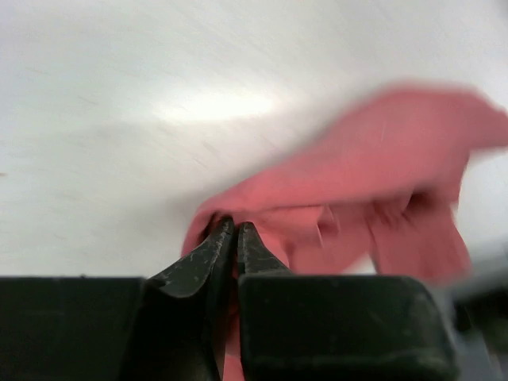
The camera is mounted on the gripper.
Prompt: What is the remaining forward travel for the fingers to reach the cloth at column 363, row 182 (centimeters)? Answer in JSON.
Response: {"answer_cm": 12.5}

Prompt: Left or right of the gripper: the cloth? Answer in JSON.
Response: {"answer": "right"}

